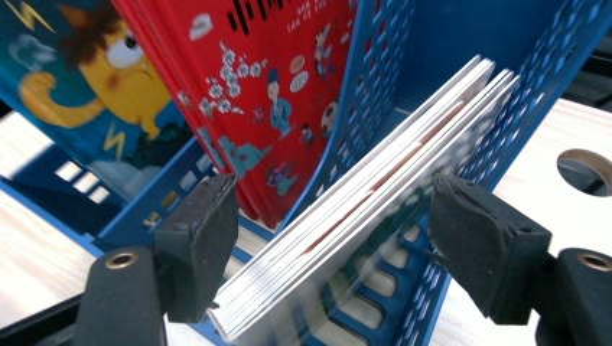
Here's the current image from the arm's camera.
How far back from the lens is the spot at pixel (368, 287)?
About 0.226 m
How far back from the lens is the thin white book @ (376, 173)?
About 0.128 m
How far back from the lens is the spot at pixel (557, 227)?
About 0.247 m
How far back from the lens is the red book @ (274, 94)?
About 0.188 m
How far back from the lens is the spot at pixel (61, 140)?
About 0.186 m
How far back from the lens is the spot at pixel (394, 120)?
About 0.311 m
